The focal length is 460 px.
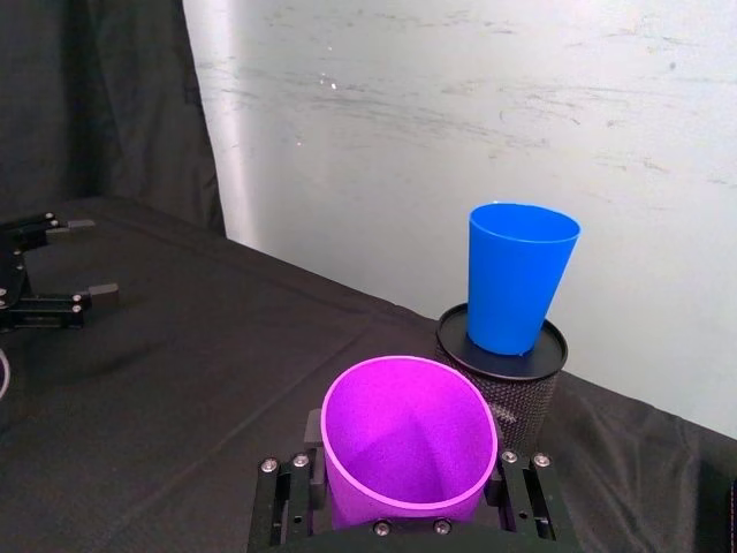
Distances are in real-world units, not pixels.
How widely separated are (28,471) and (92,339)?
0.500 ft

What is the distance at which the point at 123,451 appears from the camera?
32.3 centimetres

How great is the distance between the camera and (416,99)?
710mm

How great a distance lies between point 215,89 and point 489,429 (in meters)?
0.984

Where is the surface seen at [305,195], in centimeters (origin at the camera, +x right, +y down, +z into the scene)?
(-12.6, -16.7, 92.4)

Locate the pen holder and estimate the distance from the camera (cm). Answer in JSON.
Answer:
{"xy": [519, 392], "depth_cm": 26.8}

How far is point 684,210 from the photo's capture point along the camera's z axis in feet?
1.858

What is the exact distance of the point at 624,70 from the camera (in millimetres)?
545

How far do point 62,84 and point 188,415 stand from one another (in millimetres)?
644

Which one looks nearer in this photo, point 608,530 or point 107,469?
point 608,530

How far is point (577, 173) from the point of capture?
0.619m

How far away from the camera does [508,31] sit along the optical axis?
600 mm

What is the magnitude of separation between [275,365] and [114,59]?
66.4cm

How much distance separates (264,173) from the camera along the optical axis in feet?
3.170

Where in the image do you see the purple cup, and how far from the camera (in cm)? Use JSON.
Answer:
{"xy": [408, 445], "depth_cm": 16.5}

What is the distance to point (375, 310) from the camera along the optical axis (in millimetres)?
491

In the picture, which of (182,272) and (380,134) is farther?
(380,134)

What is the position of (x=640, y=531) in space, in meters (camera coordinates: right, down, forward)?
(0.173, 0.161, 0.284)

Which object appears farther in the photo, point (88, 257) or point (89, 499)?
point (88, 257)
